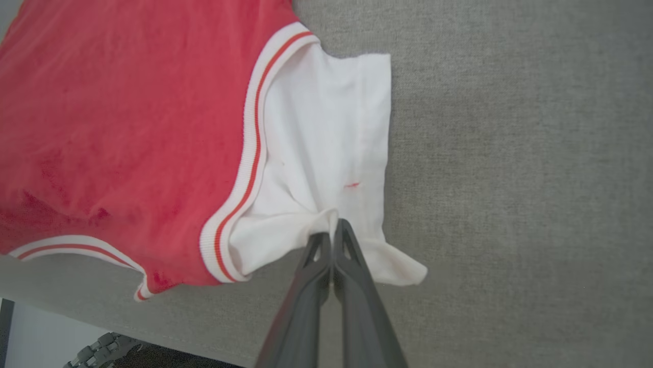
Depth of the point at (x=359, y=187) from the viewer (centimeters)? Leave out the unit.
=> 12.9
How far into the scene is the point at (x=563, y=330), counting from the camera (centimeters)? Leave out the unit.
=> 11.3
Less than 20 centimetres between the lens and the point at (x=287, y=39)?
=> yes
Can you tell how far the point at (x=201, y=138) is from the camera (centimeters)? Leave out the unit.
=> 16.8
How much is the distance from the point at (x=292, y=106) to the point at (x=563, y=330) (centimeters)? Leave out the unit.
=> 17.4
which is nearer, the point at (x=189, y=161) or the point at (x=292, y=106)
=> point at (x=292, y=106)
